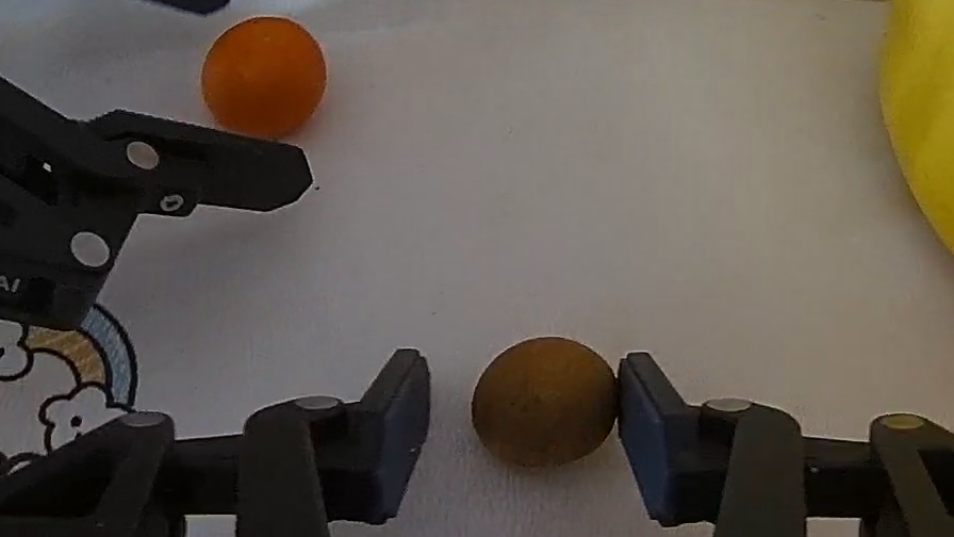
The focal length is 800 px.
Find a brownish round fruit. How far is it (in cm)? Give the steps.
Location: (545, 402)
Edges: (544, 338), (544, 467)
Apparent size = 467 - 338 = 129 px
True size: about 2.6 cm
Distance from the camera = focal length * true size / apparent size = 800 * 2.6 / 129 = 16.1 cm
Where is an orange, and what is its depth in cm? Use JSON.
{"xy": [261, 79], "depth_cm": 19.1}
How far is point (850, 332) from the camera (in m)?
0.195
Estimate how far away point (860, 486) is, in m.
0.084
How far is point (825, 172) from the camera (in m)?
0.232
